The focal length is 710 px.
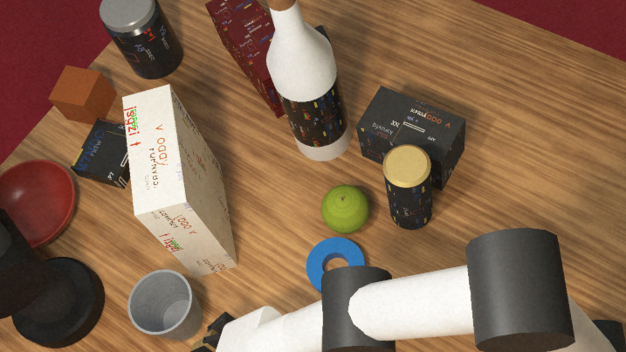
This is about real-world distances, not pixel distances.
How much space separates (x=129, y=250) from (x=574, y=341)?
636mm

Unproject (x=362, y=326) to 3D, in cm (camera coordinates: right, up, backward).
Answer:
(4.0, -12.1, -57.7)

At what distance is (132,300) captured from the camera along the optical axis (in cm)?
82.4

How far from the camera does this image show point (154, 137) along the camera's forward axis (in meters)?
0.764

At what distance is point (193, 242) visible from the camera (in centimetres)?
81.3

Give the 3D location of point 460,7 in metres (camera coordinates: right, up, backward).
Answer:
(0.214, 0.244, -1.024)

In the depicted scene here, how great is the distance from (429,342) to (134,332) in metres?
0.361

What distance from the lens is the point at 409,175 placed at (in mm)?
773

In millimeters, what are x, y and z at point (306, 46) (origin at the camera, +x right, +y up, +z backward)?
(-7, 138, -760)

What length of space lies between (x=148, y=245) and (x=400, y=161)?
1.193ft

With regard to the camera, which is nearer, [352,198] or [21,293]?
[21,293]

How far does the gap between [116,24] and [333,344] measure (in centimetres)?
56.6

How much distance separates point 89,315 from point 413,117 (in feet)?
1.517

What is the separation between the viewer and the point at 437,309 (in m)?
0.502

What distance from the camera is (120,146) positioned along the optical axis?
3.217ft

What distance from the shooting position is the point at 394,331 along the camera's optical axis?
1.805ft

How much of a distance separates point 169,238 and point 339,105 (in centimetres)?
25.6

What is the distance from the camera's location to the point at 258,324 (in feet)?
2.284

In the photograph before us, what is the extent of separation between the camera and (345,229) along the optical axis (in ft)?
2.835
